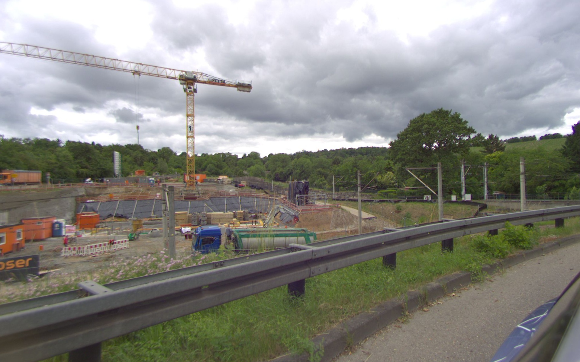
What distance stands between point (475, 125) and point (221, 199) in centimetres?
5740

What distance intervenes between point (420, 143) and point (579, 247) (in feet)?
197

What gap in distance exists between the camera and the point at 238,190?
7389 centimetres

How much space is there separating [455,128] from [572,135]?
41.0m

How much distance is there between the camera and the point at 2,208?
1650 inches

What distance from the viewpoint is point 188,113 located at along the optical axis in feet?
231

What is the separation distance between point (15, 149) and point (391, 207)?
276 ft

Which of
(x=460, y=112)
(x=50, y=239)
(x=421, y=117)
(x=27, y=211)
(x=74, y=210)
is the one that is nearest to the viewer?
(x=50, y=239)

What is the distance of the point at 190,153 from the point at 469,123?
61.1 metres

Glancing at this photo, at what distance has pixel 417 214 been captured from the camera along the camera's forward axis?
162 feet

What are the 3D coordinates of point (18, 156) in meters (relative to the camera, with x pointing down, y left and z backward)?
(-4.90, 63.87, -71.61)

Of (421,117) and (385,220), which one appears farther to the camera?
(421,117)

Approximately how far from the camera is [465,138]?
60.4 metres

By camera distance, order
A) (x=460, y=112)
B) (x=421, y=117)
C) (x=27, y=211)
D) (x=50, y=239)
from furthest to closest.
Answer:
1. (x=421, y=117)
2. (x=460, y=112)
3. (x=27, y=211)
4. (x=50, y=239)

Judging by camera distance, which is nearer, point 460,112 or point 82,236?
point 82,236

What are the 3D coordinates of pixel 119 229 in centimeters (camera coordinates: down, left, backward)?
(783, 2631, -4739)

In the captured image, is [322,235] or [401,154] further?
[401,154]

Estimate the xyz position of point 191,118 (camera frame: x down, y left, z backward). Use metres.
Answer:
(-13.53, 22.62, -71.29)

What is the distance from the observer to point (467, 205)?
152 ft

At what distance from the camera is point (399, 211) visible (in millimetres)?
53212

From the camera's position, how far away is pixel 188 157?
70103 mm

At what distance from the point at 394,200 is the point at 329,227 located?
1774 cm

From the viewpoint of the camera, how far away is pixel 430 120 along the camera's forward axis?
62935mm
